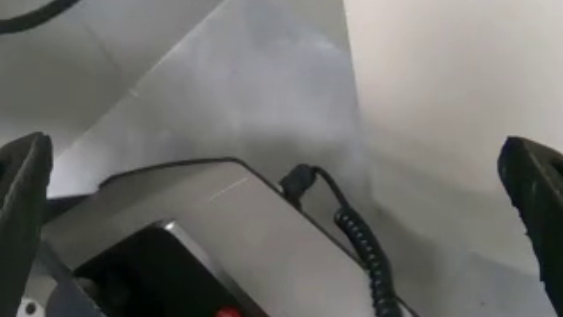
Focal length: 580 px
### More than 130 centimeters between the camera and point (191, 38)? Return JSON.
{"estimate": false}

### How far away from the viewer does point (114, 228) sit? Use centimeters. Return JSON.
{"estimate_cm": 57.1}

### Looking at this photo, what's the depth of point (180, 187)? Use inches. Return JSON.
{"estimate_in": 23.0}

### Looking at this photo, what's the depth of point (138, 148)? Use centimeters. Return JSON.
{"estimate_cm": 94.0}

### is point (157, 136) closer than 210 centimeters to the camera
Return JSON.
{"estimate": true}

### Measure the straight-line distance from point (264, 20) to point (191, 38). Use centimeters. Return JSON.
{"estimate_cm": 12.6}

